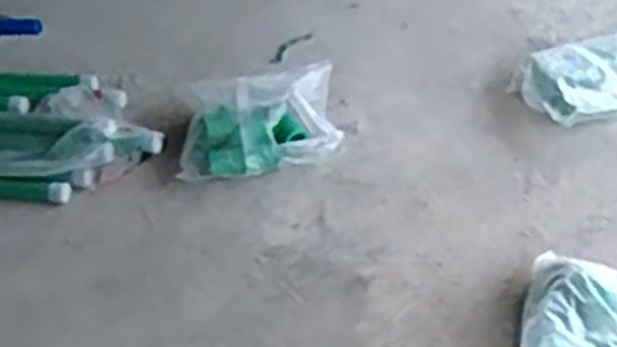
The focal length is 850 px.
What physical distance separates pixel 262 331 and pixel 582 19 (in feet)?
2.63

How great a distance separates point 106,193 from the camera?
1.17m

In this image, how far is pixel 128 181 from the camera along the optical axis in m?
1.18

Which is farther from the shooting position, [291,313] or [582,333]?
[291,313]

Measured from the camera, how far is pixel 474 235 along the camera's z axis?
1024mm

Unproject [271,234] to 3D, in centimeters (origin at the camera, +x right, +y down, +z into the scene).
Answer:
(-4.6, 7.6, 104.3)

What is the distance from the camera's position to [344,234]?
105.2cm

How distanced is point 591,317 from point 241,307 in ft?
1.24

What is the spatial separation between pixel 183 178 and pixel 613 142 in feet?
1.89

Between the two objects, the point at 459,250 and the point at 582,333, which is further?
the point at 459,250

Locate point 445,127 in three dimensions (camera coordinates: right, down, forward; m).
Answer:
(0.192, -0.064, 1.196)

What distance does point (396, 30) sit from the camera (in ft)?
4.59

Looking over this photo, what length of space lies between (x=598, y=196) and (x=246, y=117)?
0.47m

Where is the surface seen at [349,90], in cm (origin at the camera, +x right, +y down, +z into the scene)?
(6.2, -12.2, 127.3)

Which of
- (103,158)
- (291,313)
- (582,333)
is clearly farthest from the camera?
(103,158)

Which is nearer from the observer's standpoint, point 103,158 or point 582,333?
point 582,333

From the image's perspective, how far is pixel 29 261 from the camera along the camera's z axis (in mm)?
1086

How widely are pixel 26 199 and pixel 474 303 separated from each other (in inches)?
24.64

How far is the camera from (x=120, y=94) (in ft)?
4.22

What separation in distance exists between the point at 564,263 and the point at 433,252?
0.17m

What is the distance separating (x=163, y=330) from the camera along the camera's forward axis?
3.086 feet

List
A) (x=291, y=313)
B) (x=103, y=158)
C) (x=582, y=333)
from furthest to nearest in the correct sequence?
(x=103, y=158), (x=291, y=313), (x=582, y=333)

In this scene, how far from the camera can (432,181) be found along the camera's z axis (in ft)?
3.67
